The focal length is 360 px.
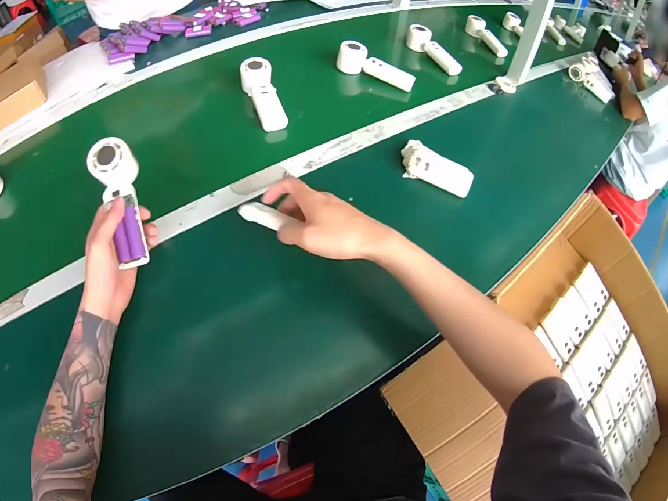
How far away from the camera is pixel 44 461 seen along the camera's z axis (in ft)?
0.717

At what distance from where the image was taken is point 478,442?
418 millimetres

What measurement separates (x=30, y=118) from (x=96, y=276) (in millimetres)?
573

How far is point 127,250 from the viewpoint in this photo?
376 mm

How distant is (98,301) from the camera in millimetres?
329

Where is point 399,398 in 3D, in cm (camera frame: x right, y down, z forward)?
(9.8, 20.1, 45.9)

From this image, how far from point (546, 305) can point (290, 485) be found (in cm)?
60.3

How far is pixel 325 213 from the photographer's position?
0.364 metres

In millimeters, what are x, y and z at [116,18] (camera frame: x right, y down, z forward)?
(-559, -650, 688)

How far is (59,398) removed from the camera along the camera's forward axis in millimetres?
265

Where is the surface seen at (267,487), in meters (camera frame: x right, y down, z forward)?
(-0.098, 0.438, 0.546)

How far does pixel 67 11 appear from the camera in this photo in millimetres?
2229

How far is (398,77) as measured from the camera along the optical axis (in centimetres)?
66.8

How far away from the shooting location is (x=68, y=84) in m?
0.594

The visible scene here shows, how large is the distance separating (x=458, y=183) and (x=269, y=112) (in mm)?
335
